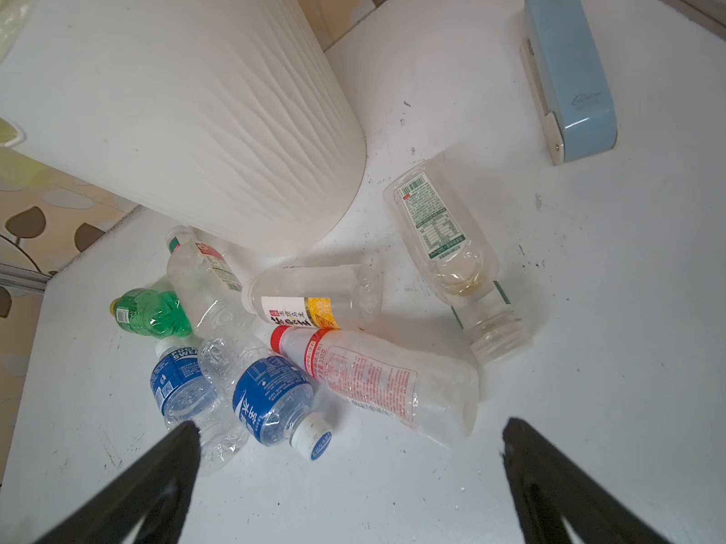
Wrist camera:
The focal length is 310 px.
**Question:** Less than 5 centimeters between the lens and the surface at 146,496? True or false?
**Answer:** false

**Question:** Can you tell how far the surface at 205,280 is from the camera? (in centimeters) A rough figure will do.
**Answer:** 35

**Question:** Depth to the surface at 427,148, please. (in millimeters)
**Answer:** 339

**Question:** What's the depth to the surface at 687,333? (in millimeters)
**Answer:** 208

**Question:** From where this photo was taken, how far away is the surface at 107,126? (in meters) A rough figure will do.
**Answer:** 0.18

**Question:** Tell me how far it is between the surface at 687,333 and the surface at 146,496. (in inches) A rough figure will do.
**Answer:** 12

